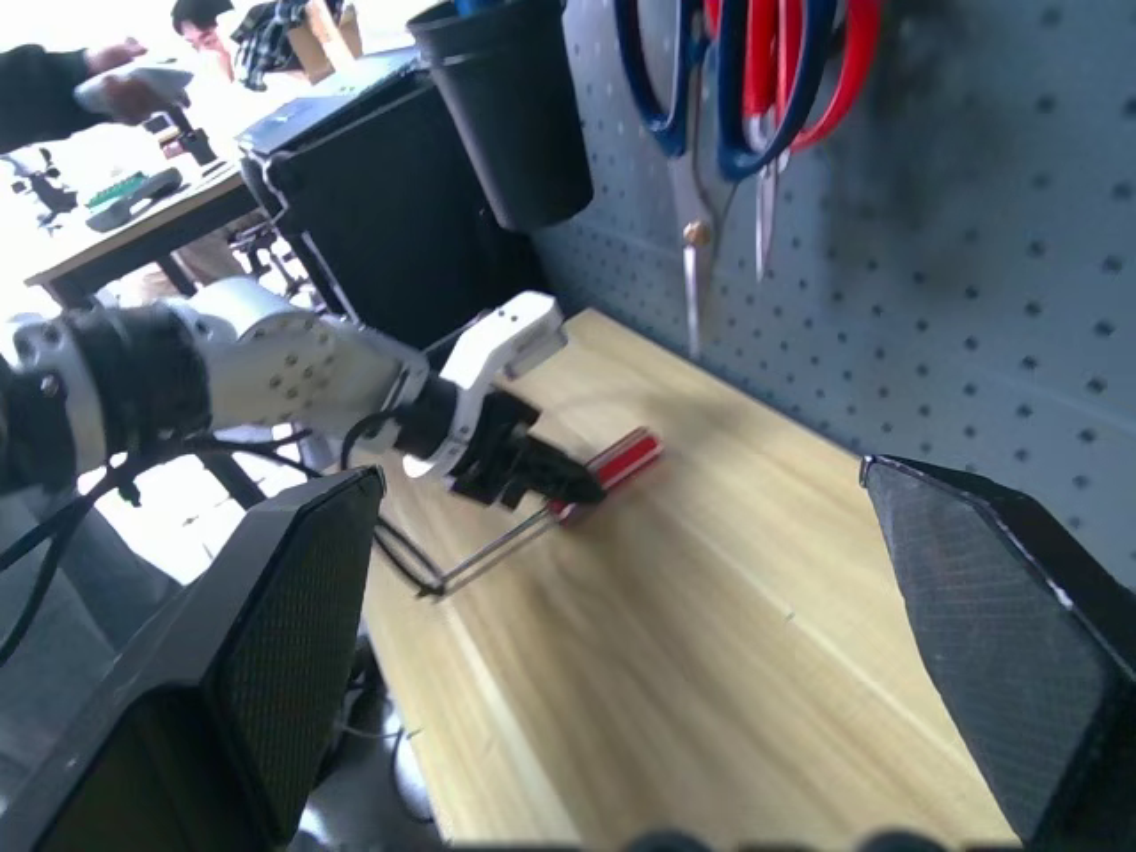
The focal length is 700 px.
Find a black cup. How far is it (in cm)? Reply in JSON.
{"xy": [499, 61], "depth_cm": 33.7}
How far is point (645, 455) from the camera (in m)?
0.461
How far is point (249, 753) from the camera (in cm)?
6.5
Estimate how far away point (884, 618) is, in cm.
31.7
